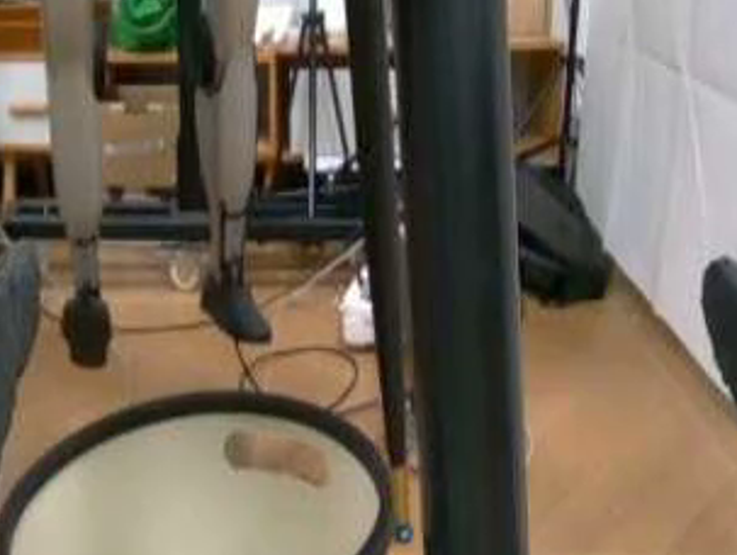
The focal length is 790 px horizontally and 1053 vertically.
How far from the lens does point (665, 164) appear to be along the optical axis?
1.65 meters

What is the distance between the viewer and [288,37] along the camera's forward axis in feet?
7.31

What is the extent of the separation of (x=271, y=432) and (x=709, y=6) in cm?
121.6

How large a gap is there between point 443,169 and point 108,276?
70.94 inches

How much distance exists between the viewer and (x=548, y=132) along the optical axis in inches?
91.23

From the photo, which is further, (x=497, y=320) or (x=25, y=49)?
(x=25, y=49)

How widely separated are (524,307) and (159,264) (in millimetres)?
938

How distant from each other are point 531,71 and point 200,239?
1.04 m

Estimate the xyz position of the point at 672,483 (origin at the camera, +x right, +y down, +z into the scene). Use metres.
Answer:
(0.483, 0.245, 1.311)

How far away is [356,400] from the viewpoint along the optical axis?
1.51 metres

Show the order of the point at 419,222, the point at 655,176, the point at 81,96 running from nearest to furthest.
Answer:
the point at 419,222
the point at 81,96
the point at 655,176

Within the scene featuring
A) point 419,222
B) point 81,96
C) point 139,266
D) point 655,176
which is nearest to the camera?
point 419,222

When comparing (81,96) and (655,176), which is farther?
(655,176)

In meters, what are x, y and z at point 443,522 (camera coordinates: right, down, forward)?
(0.033, 0.081, 0.354)

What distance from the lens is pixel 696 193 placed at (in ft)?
4.98

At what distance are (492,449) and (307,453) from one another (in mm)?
208

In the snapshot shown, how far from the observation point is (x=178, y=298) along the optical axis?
1.88 meters

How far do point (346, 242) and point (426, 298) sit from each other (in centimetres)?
164.3

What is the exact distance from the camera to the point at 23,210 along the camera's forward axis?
194.9 cm

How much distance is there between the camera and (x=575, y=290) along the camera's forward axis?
76.42 inches

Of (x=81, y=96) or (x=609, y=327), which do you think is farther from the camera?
(x=609, y=327)

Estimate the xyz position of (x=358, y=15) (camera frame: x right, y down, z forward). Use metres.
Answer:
(-0.013, -0.236, 0.940)

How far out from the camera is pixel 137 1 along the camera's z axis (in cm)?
220.5
